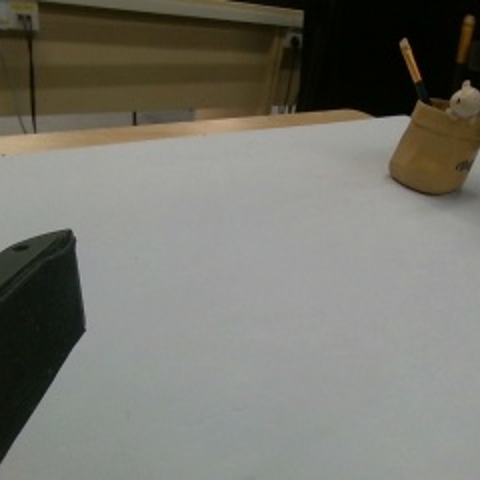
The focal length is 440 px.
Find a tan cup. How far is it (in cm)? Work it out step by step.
Position in the image: (431, 165)
Edges: (418, 191), (451, 116)
Size in pixels = sqrt((451 - 418)^2 + (191 - 116)^2) = 82 px
Physical size ≈ 7.4 cm
Depth = focal length * physical size / size in pixels = 440 * 7.4 / 82 = 39.7 cm
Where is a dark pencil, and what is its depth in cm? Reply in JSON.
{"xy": [413, 71], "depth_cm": 41.5}
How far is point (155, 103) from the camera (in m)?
1.71
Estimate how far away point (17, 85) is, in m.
1.39
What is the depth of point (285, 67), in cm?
195.1
